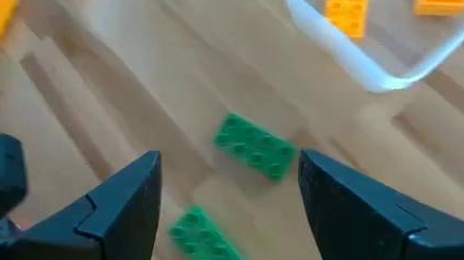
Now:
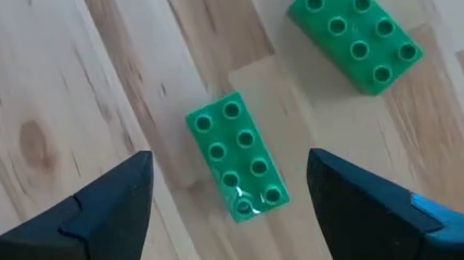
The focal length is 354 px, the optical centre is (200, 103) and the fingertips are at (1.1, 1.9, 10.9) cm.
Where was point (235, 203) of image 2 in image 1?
out of view
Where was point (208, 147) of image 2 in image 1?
[185, 247]
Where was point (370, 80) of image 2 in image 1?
[271, 174]
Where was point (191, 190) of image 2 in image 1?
out of view
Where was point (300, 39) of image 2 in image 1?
[228, 157]
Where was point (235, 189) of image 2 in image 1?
out of view
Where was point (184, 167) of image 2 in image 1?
out of view
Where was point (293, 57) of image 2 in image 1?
[227, 171]
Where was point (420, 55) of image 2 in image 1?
[294, 151]
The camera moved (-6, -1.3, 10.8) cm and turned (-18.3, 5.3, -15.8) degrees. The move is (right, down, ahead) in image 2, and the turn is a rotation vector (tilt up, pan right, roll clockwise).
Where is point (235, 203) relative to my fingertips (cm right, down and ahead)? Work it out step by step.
Match in image 1: out of view, so can't triangulate
Estimated depth ~ 18.1 cm
Right of the camera = (x - centre x) * depth / focal length = (235 - 200) * 18.1 / 354 = 1.8 cm
Down from the camera = (y - centre y) * depth / focal length = (203 - 103) * 18.1 / 354 = 5.1 cm
Offset = (right, down, depth) - fingertips = (1.8, 5.1, 18.1) - (1.1, 1.9, 10.9) = (0.7, 3.2, 7.2) cm
Between the fingers? no
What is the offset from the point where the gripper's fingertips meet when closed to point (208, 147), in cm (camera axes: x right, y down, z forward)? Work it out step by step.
Match in image 1: (185, 247)
Lens distortion: small
Corrected for the turn = (185, 247) rotated by (18.3, -5.3, 15.8) degrees = (133, 116)
Disparity in x = 133 - 208 = -75 px
Pixels from centre = 133 - 200 = -67 px
Depth = (focal length * move right - pixels from centre * move ahead) / disparity = (354 * (-6) - (-67) * 10.8) / (-75) = (-2124 - (-723.6)) / (-75) = -1400.4 / (-75) = 18.7 cm
Right of the camera = (x - centre x) * depth / focal length = (208 - 200) * 18.7 / 354 = 0.4 cm
Down from the camera = (y - centre y) * depth / focal length = (147 - 103) * 18.7 / 354 = 2.3 cm
Offset = (right, down, depth) - fingertips = (0.4, 2.3, 18.7) - (1.1, 1.9, 10.9) = (-0.7, 0.4, 7.8) cm
Between the fingers? no
